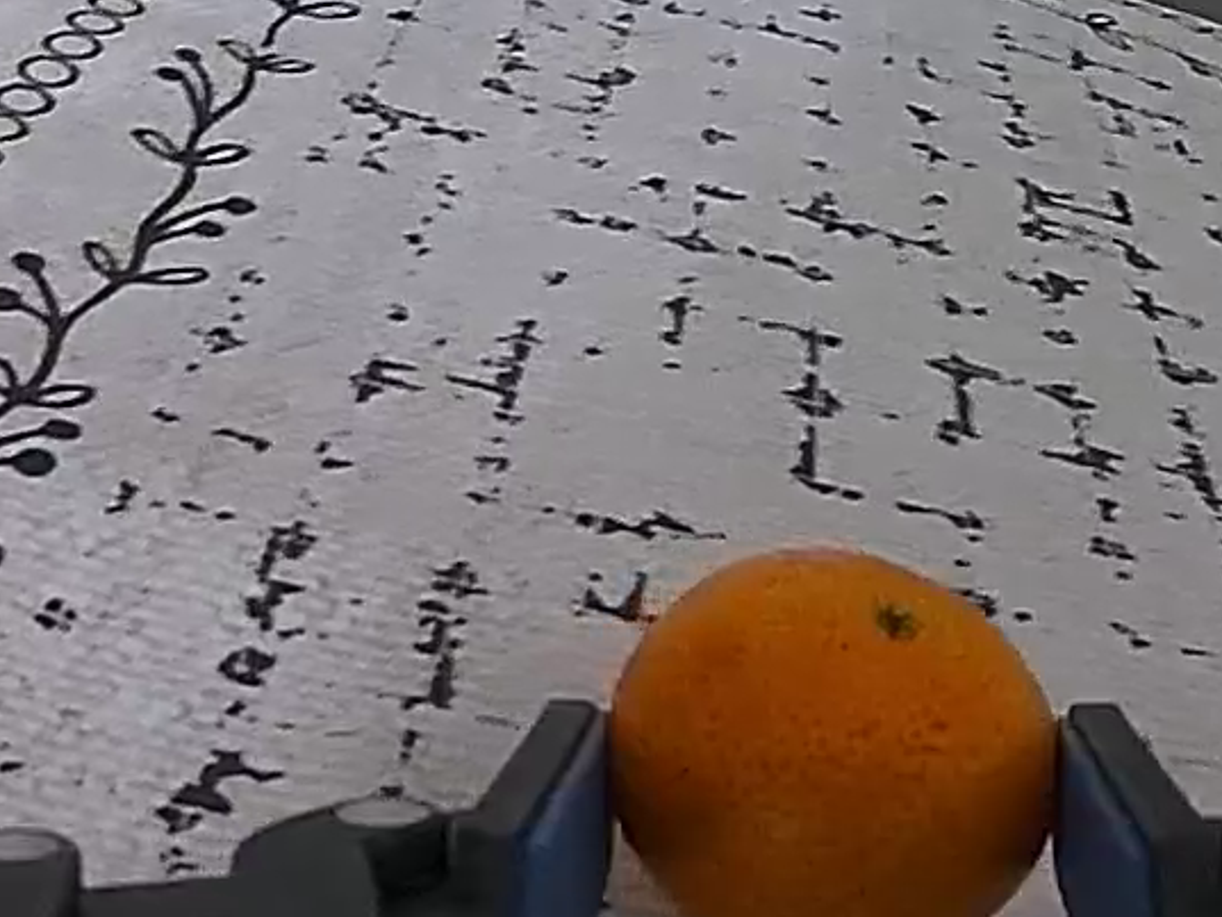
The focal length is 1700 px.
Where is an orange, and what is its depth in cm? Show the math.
Location: (827, 736)
Edges: (611, 761), (1054, 761)
Size in the image = 1054 - 611 = 443 px
Physical size ≈ 3.6 cm
Depth = focal length · physical size / size in the image = 1700 · 3.6 / 443 = 13.8 cm
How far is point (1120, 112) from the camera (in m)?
0.399
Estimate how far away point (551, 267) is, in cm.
27.0
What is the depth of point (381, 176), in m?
0.278
